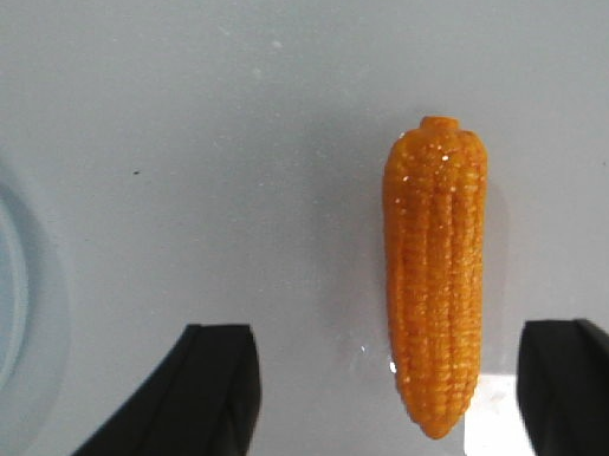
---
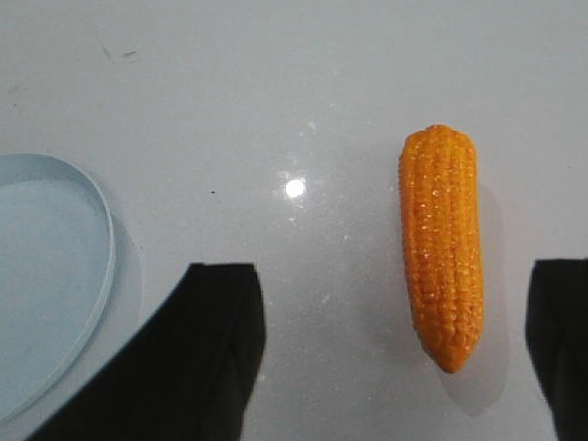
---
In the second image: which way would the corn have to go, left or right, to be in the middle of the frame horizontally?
Left

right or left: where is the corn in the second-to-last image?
Right

